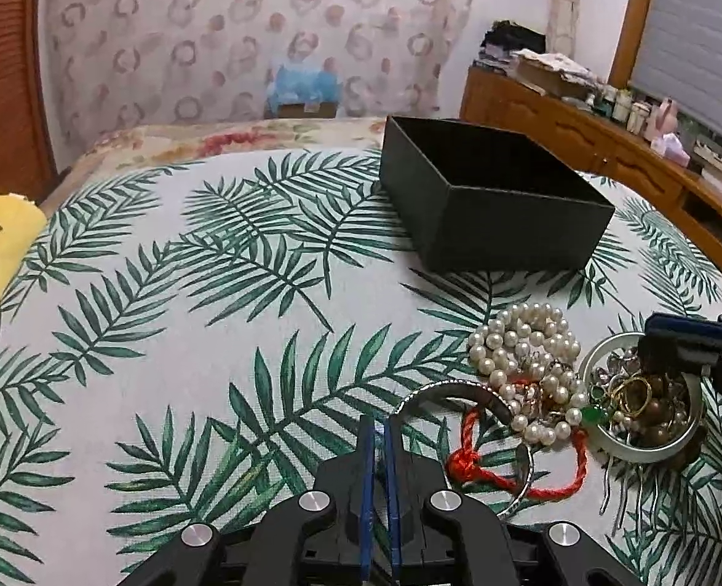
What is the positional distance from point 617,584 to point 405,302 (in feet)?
0.540

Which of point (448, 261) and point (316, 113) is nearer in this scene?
point (448, 261)

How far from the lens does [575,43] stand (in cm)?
157.0

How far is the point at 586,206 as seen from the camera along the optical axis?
19.7 centimetres

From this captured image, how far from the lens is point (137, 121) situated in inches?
64.97

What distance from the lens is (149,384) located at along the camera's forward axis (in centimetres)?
14.5

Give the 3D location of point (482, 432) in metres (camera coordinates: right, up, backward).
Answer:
(0.050, -0.057, -0.143)

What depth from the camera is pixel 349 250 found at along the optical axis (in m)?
0.228

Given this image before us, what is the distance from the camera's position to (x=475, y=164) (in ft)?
0.982

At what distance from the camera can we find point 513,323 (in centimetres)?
18.2

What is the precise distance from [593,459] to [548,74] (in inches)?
74.05

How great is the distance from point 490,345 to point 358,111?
2139 millimetres

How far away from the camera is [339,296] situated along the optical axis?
0.196 m

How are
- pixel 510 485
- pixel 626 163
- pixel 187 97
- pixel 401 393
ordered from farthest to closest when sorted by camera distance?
1. pixel 187 97
2. pixel 626 163
3. pixel 401 393
4. pixel 510 485

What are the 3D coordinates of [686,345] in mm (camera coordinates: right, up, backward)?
(149, -19, -125)

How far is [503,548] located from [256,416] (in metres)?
0.108

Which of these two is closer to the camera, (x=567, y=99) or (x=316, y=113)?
(x=567, y=99)

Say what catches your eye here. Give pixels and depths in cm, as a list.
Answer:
- palm-leaf bedspread [148, 344]: 16.1 cm
